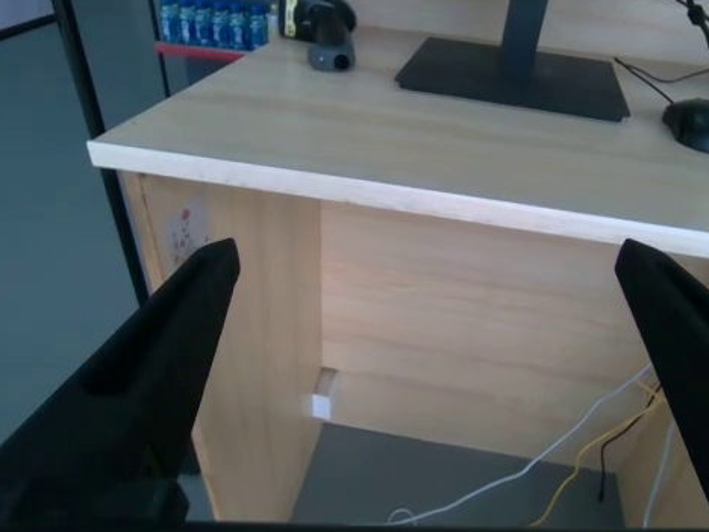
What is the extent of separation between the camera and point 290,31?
590 mm

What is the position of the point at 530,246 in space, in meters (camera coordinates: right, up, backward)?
(0.304, 0.032, -0.826)

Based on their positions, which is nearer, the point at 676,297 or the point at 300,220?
the point at 676,297

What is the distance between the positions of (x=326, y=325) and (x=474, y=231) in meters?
0.377

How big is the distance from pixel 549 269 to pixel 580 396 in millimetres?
339

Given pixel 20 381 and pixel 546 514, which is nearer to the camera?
pixel 546 514

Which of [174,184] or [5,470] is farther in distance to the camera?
[174,184]

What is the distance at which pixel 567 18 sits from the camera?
640 mm

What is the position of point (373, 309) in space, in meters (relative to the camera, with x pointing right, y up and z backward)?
(0.040, -0.090, -0.979)

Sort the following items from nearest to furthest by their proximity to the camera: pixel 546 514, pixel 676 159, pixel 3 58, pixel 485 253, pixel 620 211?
pixel 620 211
pixel 676 159
pixel 485 253
pixel 546 514
pixel 3 58

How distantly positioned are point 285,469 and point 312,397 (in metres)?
0.165

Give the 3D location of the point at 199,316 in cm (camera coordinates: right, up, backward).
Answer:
(-3.2, -1.1, -10.6)

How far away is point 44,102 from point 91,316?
55.73 inches

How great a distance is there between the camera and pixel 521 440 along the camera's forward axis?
1119 mm

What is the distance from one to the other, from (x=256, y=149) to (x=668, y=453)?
979 mm

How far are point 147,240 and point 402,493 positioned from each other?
0.896m

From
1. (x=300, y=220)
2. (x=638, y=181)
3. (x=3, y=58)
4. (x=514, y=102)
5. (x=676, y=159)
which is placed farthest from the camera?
(x=3, y=58)

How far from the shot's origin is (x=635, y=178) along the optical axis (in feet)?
1.120

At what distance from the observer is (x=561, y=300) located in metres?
0.876

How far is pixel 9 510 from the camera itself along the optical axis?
64mm

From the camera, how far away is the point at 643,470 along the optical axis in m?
0.979

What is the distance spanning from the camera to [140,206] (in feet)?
1.327

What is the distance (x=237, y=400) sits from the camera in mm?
657
